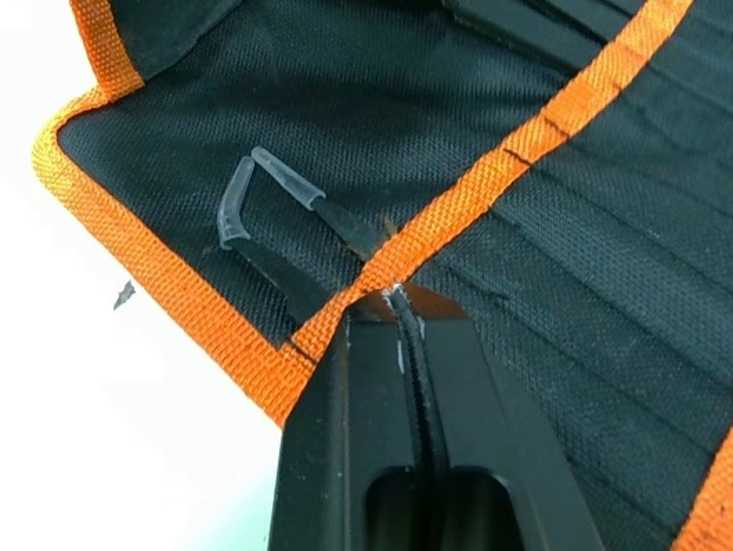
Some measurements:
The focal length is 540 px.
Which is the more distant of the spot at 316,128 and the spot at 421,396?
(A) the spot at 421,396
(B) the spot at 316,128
B
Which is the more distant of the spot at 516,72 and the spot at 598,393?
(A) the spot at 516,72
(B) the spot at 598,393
A
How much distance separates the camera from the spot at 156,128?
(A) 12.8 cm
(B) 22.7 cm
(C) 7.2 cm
A
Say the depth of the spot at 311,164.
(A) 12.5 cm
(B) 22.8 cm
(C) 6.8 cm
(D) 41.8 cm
A
